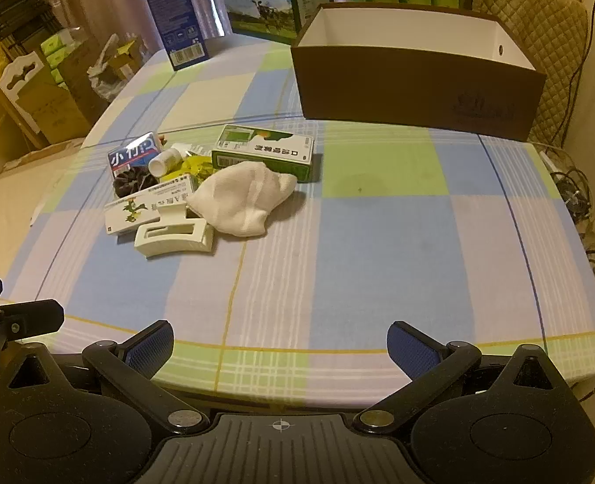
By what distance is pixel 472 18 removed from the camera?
437 mm

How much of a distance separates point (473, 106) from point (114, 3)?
1891mm

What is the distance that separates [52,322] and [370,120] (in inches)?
17.34

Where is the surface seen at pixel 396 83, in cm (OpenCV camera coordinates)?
(13.0, -20.4, 37.7)

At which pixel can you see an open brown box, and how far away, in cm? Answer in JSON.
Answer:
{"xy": [412, 86], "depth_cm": 37.4}

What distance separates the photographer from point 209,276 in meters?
0.327

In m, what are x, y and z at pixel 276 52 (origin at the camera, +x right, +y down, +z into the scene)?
(-0.042, -0.417, 0.638)

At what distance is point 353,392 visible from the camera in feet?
0.801

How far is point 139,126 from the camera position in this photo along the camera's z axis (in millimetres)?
545

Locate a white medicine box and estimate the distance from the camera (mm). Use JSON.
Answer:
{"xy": [146, 205], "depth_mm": 353}

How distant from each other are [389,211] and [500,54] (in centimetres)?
42.3

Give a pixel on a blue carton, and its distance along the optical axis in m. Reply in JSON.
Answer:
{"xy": [174, 11], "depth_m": 0.551}

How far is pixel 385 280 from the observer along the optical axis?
0.978 feet

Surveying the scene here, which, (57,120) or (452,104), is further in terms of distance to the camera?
(57,120)

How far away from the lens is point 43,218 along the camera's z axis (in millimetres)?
438

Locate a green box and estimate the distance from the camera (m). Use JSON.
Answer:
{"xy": [266, 152], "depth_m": 0.367}

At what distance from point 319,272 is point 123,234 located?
10.06 inches

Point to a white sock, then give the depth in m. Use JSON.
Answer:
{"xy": [244, 197], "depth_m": 0.335}

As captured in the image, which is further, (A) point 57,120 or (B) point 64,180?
(A) point 57,120

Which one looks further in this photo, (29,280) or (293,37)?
(293,37)

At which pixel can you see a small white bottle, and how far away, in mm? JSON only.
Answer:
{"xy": [166, 161], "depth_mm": 392}

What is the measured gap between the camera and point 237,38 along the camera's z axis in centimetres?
73.4

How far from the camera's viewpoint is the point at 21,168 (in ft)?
3.742
